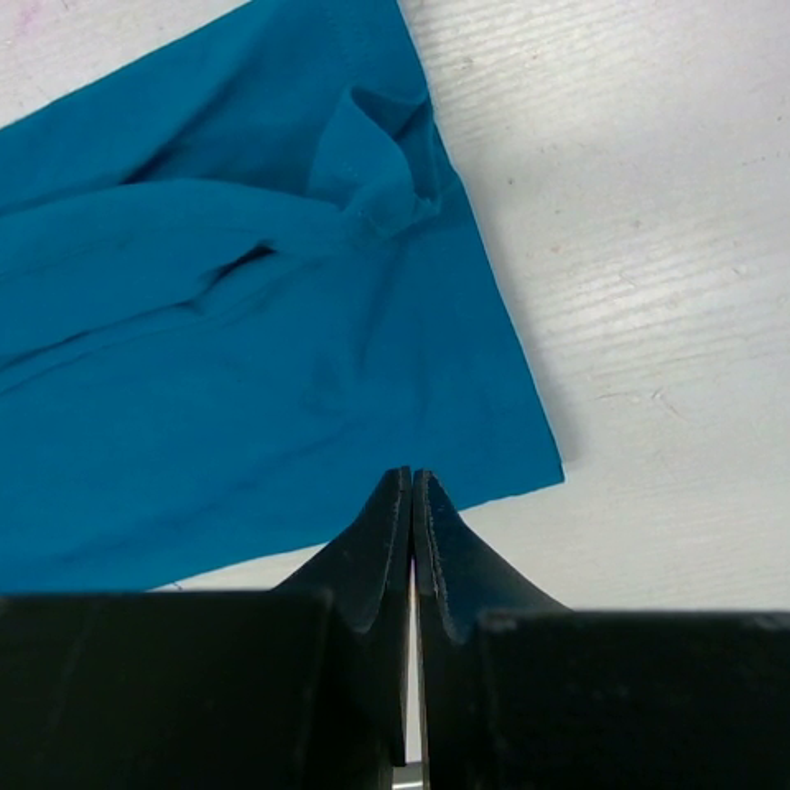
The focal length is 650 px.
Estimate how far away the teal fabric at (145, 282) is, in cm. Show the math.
Physical size ≈ 19.3 cm
Edges: (93, 86), (220, 565)
Size in the image = √((220 - 93)² + (565 - 86)²) = 496 px
Distance from the camera = focal length × physical size / size in the image = 650 × 19.3 / 496 = 25.3 cm
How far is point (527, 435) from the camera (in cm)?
24.9
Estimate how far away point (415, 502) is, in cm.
11.9
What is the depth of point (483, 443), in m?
0.25
